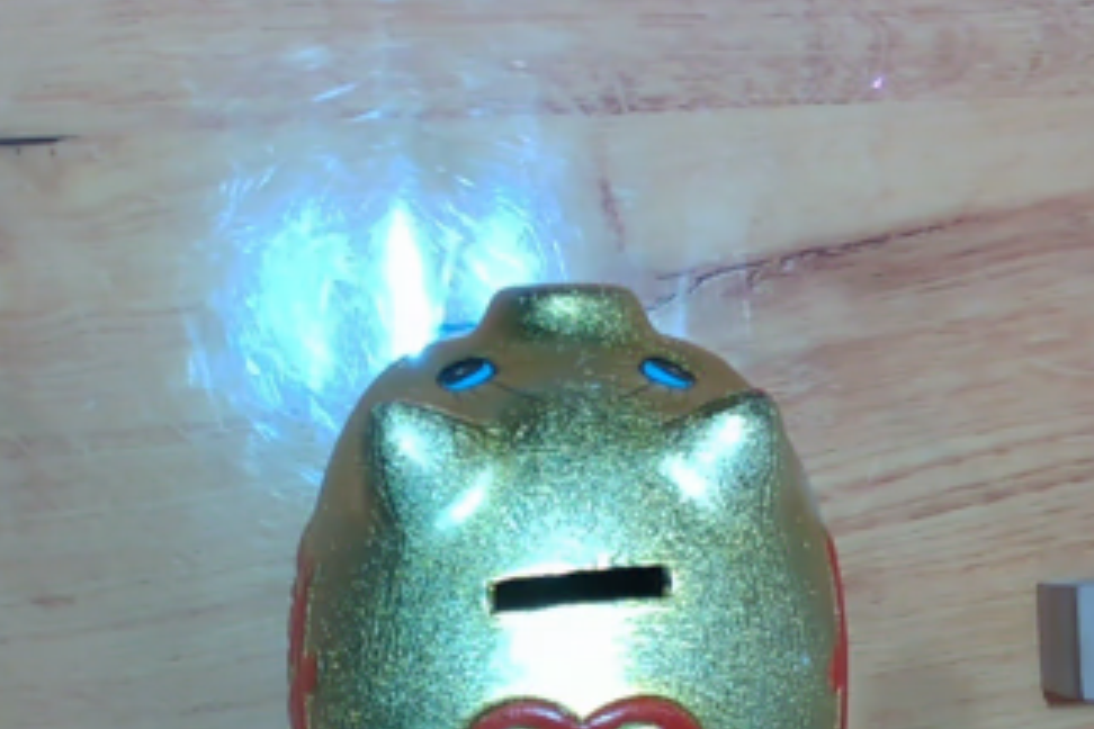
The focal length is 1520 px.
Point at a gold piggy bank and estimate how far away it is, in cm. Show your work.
Location: (568, 609)
Endpoints: (292, 634), (842, 634)
Size in the image = 842 − 292 = 550 px
Actual size ≈ 12.1 cm
Depth = focal length × actual size ÷ size in the image = 1520 × 12.1 ÷ 550 = 33.4 cm
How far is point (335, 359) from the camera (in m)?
0.42
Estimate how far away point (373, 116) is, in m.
0.42
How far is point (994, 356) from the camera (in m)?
0.42
